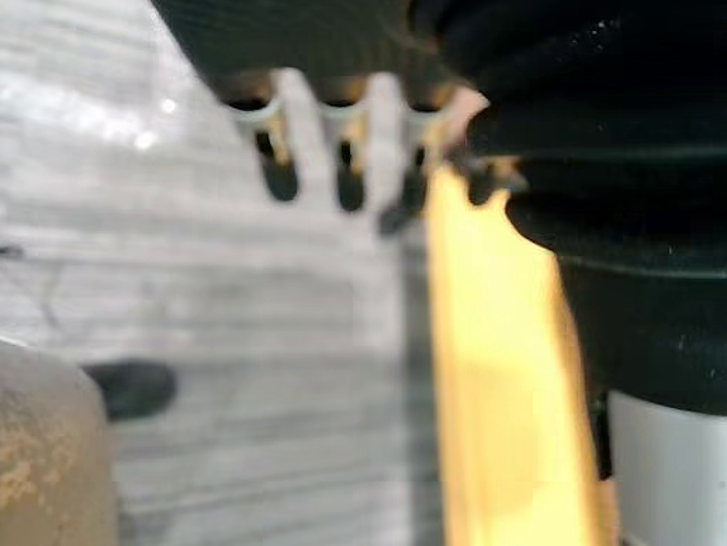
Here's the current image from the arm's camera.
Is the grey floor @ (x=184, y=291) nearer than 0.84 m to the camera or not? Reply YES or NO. YES
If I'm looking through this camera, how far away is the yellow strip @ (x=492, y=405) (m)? 0.446
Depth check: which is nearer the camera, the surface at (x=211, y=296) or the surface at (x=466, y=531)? surface at (x=466, y=531)
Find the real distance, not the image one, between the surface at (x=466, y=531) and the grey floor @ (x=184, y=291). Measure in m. 0.418
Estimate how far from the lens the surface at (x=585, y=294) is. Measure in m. 0.070
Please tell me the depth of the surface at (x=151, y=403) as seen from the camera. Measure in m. 0.492
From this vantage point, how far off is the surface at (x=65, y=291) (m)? 0.489
